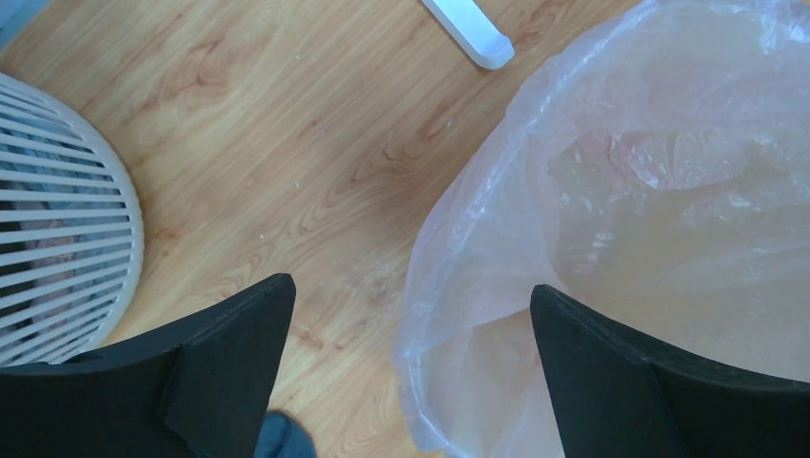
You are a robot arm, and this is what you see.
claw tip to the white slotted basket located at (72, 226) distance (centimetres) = 29.0
